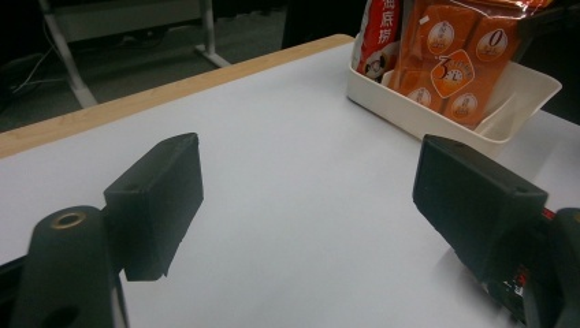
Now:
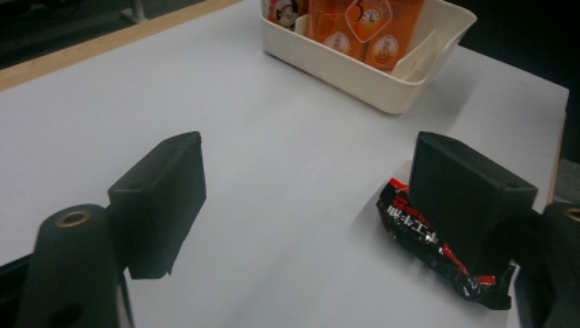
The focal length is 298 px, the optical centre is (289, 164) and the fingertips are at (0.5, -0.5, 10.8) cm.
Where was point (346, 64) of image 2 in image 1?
[425, 115]
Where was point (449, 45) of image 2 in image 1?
[536, 110]
